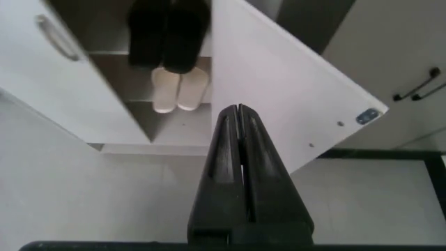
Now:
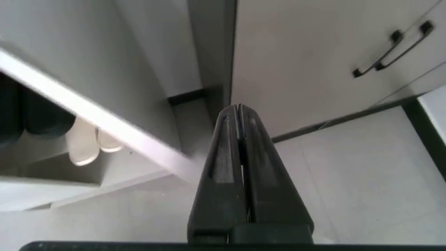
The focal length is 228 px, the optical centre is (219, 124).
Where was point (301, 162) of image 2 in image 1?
[319, 183]
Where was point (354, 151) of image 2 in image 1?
[370, 189]
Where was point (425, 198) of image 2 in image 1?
out of view
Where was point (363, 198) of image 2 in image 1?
[369, 234]
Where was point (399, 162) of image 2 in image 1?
[412, 212]
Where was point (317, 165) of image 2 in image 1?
[333, 190]
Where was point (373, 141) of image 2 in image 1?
[390, 186]
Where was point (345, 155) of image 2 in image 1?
[362, 190]
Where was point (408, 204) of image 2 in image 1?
out of view
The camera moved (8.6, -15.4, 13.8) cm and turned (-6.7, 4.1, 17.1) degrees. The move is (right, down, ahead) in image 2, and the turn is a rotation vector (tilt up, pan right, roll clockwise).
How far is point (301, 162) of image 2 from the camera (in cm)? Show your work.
Same point in image 1: (319, 183)
Lens distortion: small
Corrected for the turn = (319, 183) rotated by (6.7, -4.1, -17.1) degrees = (307, 126)
Shift in y = 126 − 162 = -36 px
Pixels from centre = 126 − 124 = 2 px
Depth = (focal length × move down − pixels from centre × move ahead) / shift = (228 × (-15.4) − 2 × 13.8) / (-36) = (-3511.2 − 27.6) / (-36) = -3538.8 / (-36) = 98.3 cm
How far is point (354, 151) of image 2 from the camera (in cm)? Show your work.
Same point in image 1: (370, 189)
Lens distortion: small
Corrected for the turn = (370, 189) rotated by (6.7, -4.1, -17.1) degrees = (353, 117)
Shift in y = 117 − 151 = -34 px
Pixels from centre = 117 − 124 = -7 px
Depth = (focal length × move down − pixels from centre × move ahead) / shift = (228 × (-15.4) − (-7) × 13.8) / (-34) = (-3511.2 − (-96.6)) / (-34) = -3414.6 / (-34) = 100.4 cm
